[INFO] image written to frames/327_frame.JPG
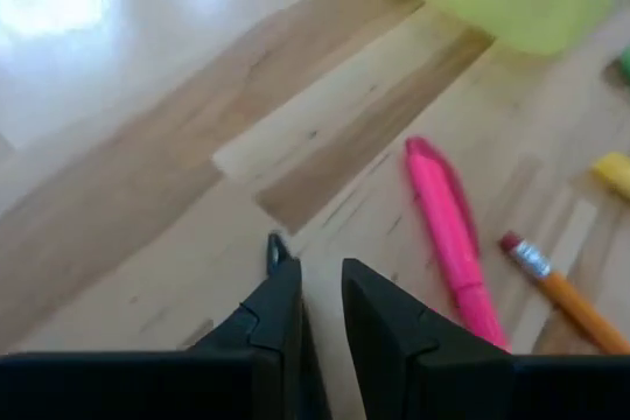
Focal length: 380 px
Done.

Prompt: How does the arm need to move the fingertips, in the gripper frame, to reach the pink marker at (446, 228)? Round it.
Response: Shift 5 cm to the right, 0 cm up and 3 cm forward.

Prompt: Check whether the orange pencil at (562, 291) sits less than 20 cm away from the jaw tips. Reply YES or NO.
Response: YES

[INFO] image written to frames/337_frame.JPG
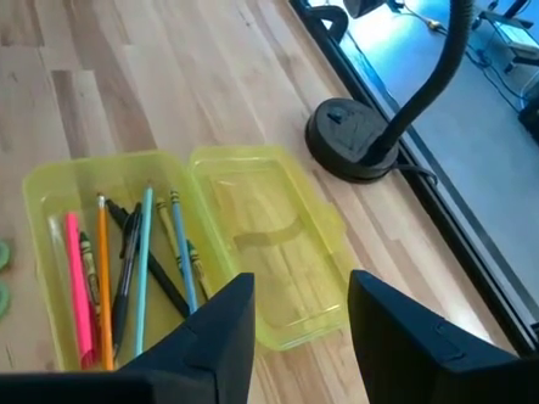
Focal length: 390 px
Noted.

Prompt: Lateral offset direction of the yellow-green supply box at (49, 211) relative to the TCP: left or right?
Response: It's left for the yellow-green supply box at (49, 211).

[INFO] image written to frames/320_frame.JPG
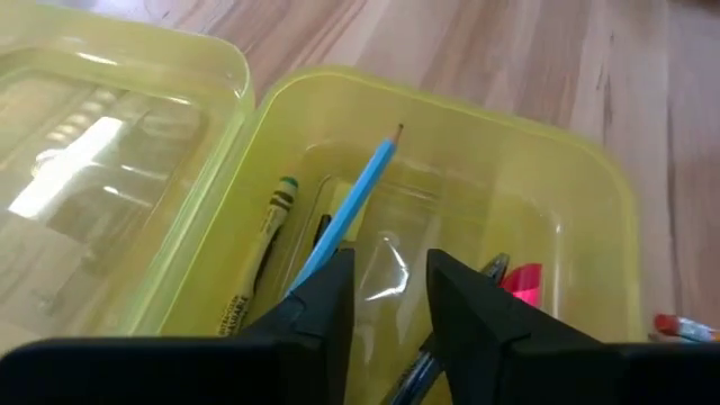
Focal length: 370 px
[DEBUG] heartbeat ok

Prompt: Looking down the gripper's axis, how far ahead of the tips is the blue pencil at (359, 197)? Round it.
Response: Roughly 4 cm ahead of the tips.

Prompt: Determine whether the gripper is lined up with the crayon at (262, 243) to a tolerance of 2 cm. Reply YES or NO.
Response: NO

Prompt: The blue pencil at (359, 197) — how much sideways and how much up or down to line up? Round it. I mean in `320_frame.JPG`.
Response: Translate 1 cm to the left and 1 cm up.

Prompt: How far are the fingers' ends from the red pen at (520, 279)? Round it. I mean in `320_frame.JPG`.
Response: I estimate 6 cm.

